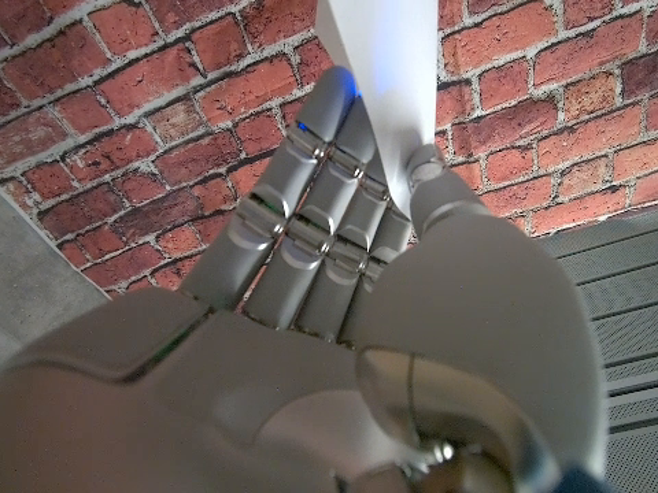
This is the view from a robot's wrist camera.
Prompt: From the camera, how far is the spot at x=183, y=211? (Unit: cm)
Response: 68.8 centimetres.

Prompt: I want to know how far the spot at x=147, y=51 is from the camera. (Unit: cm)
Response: 54.4 centimetres.

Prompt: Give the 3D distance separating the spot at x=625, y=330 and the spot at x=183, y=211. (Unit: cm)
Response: 163.2 centimetres.

